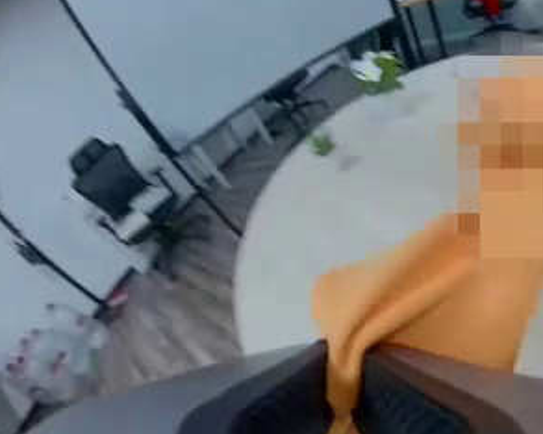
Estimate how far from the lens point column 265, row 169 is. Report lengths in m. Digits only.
2.61
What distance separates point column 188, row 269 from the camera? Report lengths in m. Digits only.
2.16
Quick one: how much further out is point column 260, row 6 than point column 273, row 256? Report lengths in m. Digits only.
0.44
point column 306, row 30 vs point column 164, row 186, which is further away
point column 164, row 186
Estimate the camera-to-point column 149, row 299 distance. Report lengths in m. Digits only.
2.19
